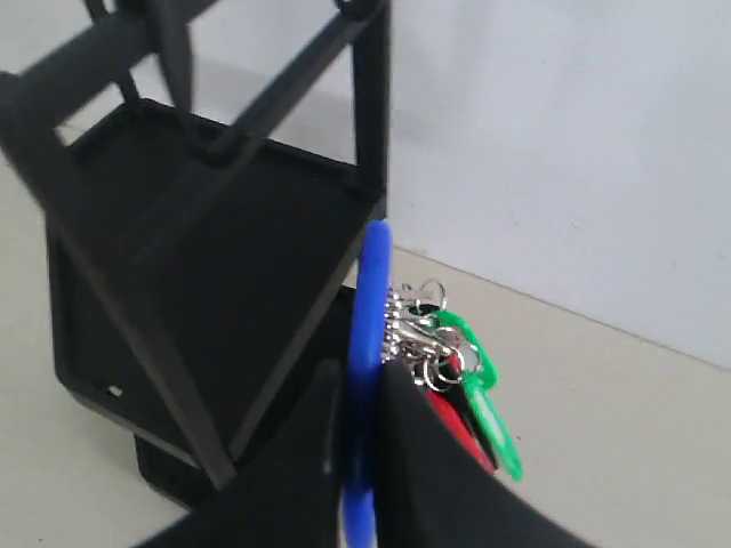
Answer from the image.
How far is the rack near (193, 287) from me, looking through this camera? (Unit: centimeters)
Maybe 35.5 centimeters.
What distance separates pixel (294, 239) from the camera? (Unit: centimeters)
37.8 centimeters or so.
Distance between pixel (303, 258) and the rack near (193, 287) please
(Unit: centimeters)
Best guess: 7.1 centimeters.
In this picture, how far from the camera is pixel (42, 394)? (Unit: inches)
Approximately 19.7 inches.
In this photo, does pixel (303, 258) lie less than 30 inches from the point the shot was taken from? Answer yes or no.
yes
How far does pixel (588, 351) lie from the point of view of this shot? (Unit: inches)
I'd estimate 20.6 inches.
